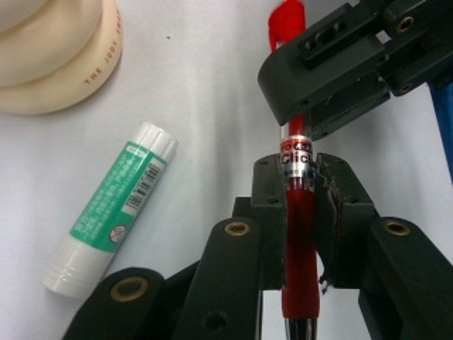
Prompt: If a caption for this image read 'the pen at 286,19 is on the right, the glue stick at 84,254 is on the left', would the caption contain an error?
Response: No.

Prompt: If you walked around to the far side and faced the camera, would the glue stick at 84,254 be on your left or right relative to the pen at 286,19?
Response: Right.

